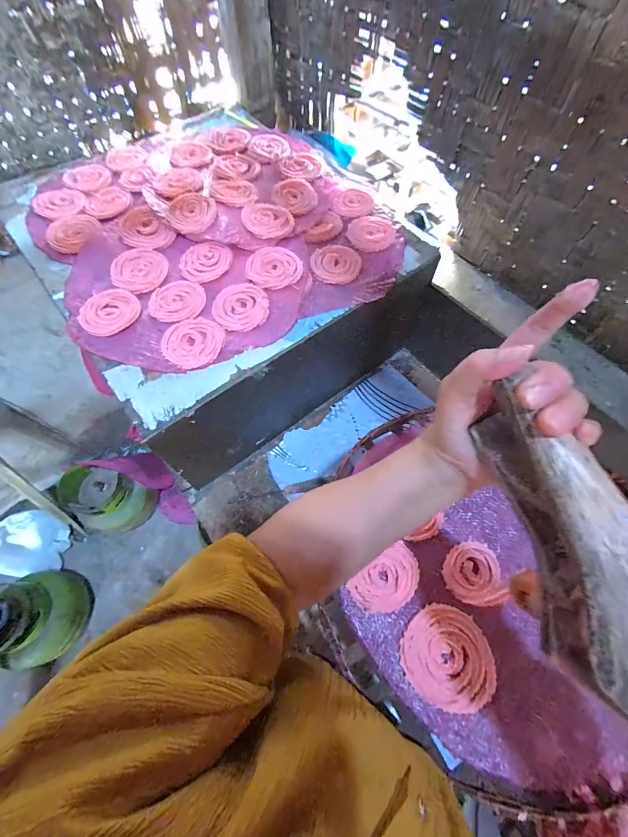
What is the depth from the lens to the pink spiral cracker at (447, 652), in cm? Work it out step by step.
Edges: (447, 605), (447, 713)
Actual span parallel to the image plane ≈ 10.4 cm
Span in the image = 713 − 605 = 108 px
Focal length ≈ 340 px
Depth = focal length × actual span / span in the image = 340 × 10.4 / 108 = 32.7 cm
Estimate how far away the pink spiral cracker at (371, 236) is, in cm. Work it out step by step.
Edges: (345, 233), (397, 233)
Actual span parallel to the image plane ≈ 8.5 cm
Span in the image = 397 − 345 = 52 px
Depth = focal length × actual span / span in the image = 340 × 8.5 / 52 = 55.6 cm
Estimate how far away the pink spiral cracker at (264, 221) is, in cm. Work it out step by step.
Edges: (241, 221), (294, 221)
Actual span parallel to the image plane ≈ 8.6 cm
Span in the image = 294 − 241 = 53 px
Depth = focal length × actual span / span in the image = 340 × 8.6 / 53 = 55.2 cm
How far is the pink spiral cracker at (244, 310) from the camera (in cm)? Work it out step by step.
Edges: (211, 308), (269, 308)
Actual span parallel to the image plane ≈ 8.0 cm
Span in the image = 269 − 211 = 58 px
Depth = focal length × actual span / span in the image = 340 × 8.0 / 58 = 46.9 cm
